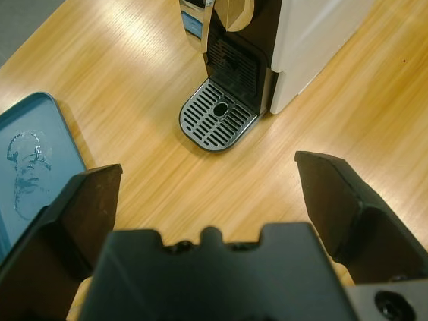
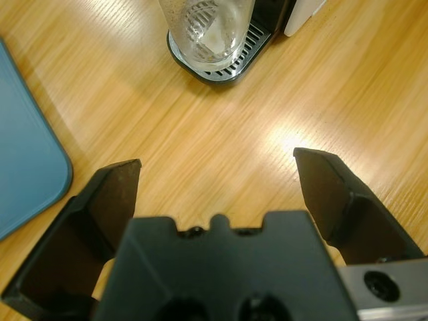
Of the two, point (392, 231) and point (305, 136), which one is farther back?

Point (305, 136)

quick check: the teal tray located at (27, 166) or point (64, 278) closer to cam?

Point (64, 278)

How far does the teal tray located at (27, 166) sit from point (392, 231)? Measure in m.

0.293 m

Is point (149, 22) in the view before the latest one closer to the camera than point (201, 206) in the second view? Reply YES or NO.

NO

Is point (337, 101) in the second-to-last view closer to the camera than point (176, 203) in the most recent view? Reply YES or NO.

NO

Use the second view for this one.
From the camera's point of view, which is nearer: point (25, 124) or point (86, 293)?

Point (86, 293)

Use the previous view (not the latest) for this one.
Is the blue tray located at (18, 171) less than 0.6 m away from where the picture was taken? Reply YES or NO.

YES

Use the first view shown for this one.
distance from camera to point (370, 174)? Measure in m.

0.268 m

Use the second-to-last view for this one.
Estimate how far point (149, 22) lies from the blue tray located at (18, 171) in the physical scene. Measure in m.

0.303 m

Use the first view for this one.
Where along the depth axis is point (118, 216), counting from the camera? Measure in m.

0.292 m

